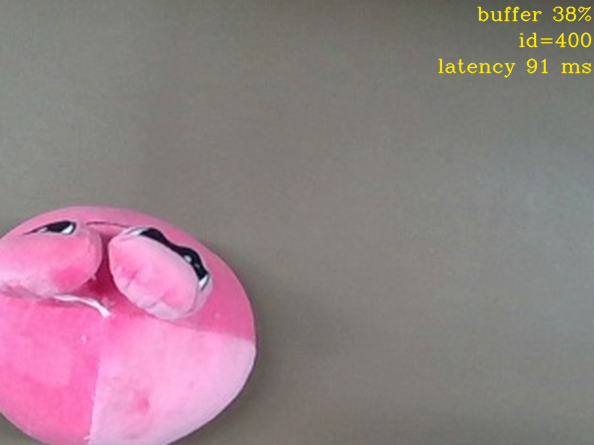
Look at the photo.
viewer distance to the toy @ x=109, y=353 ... 38 cm
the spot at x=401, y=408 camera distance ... 55 cm
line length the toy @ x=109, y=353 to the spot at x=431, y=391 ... 27 cm
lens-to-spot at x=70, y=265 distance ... 35 cm
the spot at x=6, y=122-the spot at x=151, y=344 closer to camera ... the spot at x=151, y=344
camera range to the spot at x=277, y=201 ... 54 cm
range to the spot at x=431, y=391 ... 55 cm
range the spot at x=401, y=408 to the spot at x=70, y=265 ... 30 cm
